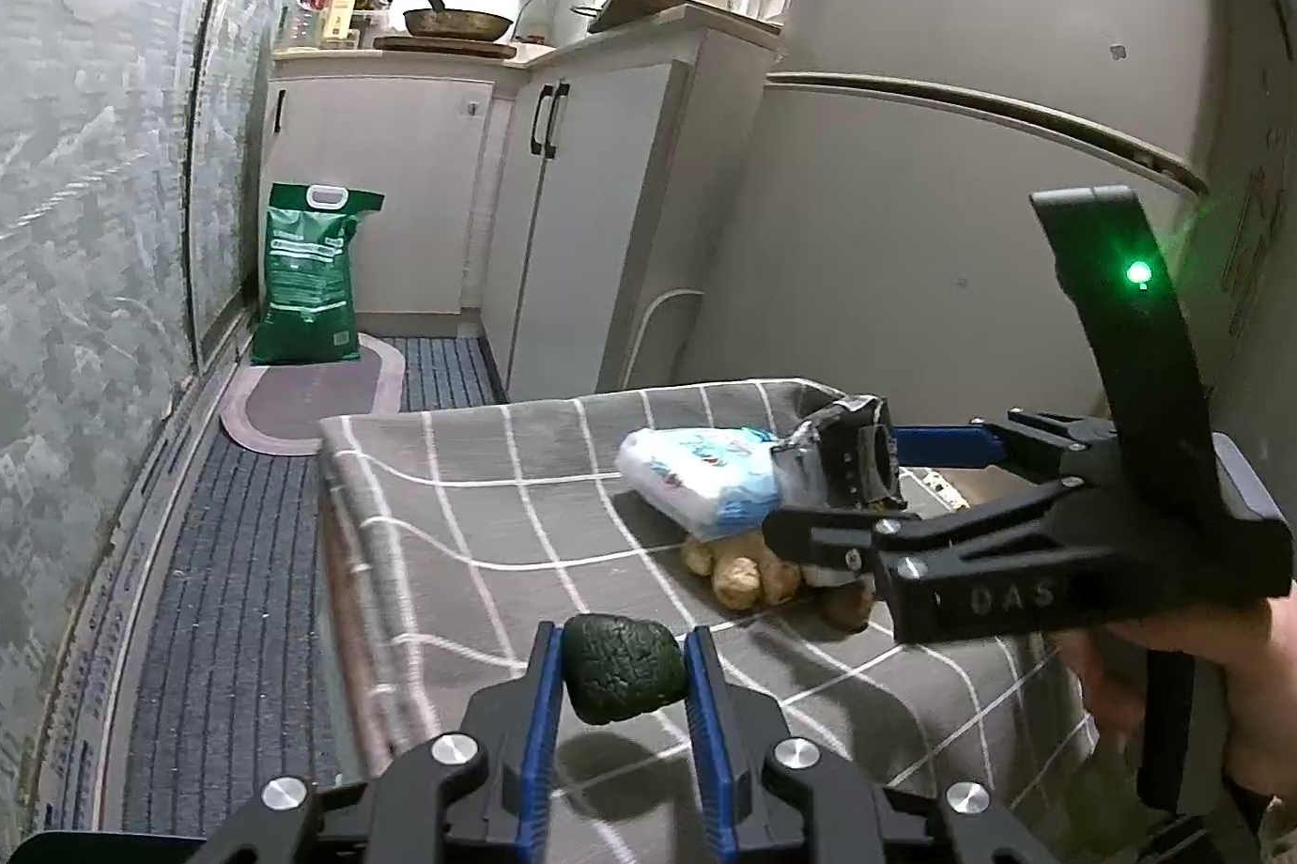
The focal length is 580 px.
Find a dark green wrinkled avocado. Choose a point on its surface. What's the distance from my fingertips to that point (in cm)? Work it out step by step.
Where the fingertips would meet: at (621, 646), depth ≈ 13.1 cm
Dark green wrinkled avocado: at (624, 668), depth ≈ 11.5 cm
Forward = object depth - fingertip depth = 11.5 - 13.1 = -1.6 cm
Right of the fingertips ≈ 0.1 cm
Down from the fingertips ≈ 0.1 cm
Distance = sqrt(forward^2 + right^2 + down^2) = sqrt((-1.6)^2 + 0.1^2 + 0.1^2) = 1.6 cm
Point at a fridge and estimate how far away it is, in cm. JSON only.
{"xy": [957, 231], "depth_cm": 27.1}
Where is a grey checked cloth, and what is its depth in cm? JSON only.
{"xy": [478, 522], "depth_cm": 19.4}
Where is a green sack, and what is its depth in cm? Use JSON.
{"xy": [311, 278], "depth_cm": 108.1}
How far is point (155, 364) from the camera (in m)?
0.63
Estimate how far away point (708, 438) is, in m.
0.22
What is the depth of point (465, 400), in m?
1.19
